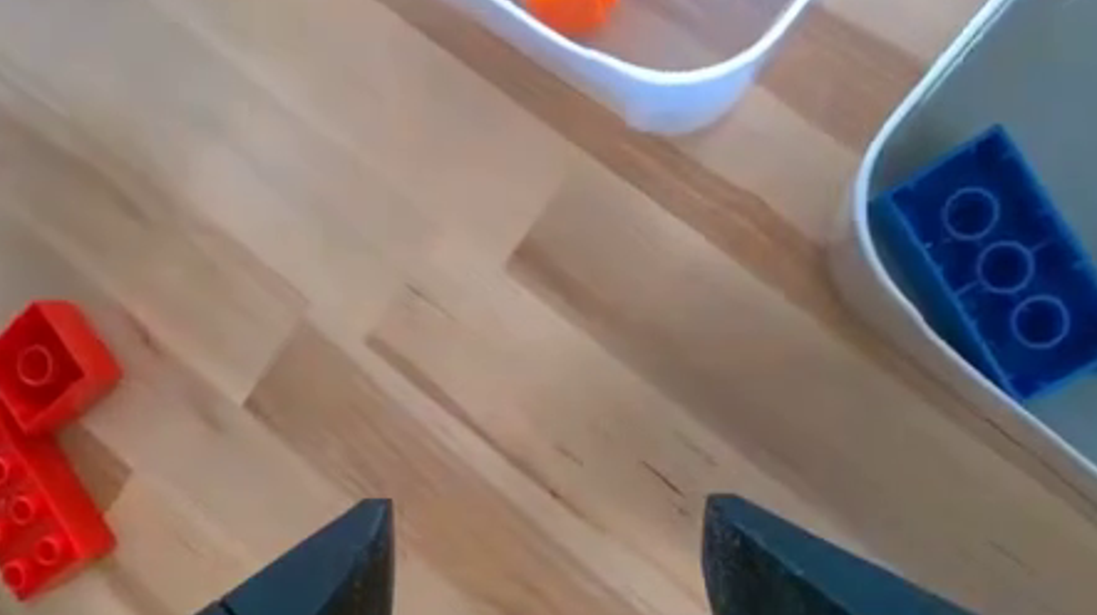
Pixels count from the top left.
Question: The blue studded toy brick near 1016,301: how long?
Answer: About 64 millimetres.

